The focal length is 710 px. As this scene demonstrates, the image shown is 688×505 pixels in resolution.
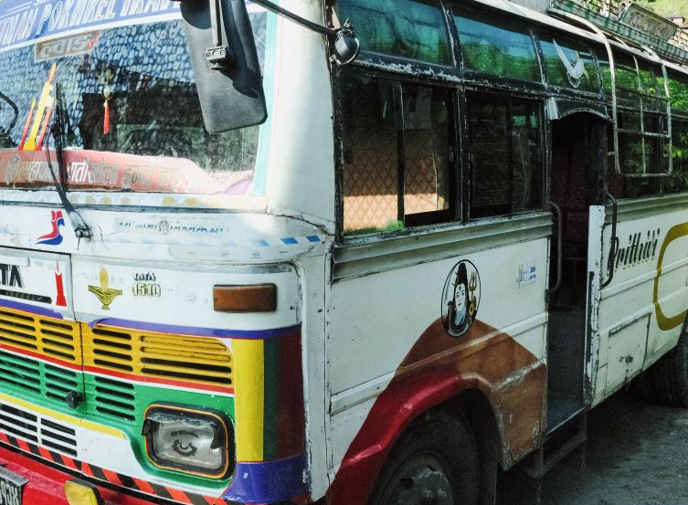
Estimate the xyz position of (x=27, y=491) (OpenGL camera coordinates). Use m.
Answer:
(-1.16, -0.88, -2.61)

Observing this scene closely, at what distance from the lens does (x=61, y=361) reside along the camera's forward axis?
259 centimetres

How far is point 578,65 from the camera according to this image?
14.4 feet

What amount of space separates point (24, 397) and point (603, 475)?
3900 millimetres

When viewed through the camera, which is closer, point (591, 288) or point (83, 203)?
point (83, 203)

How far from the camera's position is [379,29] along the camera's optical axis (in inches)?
108

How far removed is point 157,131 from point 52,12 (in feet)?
2.93

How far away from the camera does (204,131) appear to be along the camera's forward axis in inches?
95.9

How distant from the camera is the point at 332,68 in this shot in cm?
247

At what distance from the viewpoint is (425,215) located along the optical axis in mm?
3019

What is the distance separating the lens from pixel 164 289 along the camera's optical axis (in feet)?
7.62

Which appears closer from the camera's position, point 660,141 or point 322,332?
point 322,332

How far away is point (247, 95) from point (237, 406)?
0.98 meters

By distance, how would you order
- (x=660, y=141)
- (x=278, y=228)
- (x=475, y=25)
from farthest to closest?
(x=660, y=141) → (x=475, y=25) → (x=278, y=228)

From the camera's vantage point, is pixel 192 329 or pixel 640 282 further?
pixel 640 282

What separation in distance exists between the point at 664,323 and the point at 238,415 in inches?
182

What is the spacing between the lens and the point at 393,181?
111 inches

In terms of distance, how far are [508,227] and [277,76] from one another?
1681 mm

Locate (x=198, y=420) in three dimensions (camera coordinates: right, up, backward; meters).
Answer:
(-0.47, -0.55, -2.33)

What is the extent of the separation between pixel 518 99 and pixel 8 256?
2529mm

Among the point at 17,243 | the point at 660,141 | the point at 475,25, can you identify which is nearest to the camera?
the point at 17,243

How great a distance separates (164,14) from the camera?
2566mm

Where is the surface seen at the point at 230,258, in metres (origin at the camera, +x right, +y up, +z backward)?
(-0.35, -0.02, -2.21)
